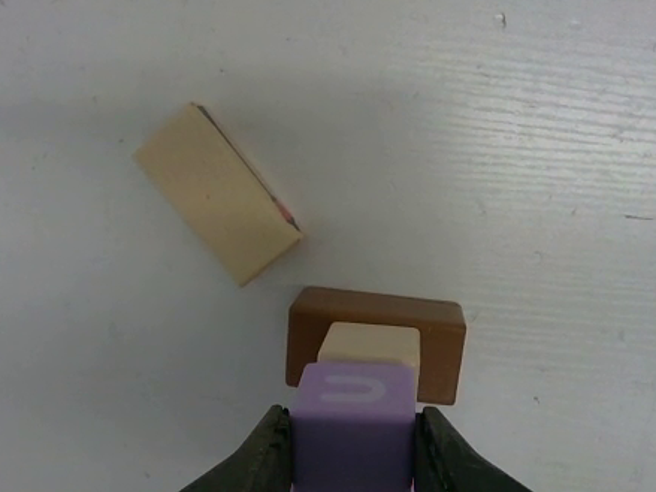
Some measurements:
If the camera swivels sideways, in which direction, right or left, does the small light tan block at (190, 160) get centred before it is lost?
left

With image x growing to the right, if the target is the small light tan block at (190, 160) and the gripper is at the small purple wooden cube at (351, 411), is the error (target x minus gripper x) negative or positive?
negative

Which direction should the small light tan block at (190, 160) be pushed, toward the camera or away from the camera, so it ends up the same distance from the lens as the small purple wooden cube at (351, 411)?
toward the camera

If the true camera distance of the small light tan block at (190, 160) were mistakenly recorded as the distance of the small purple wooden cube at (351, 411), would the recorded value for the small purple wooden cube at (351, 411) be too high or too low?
too high

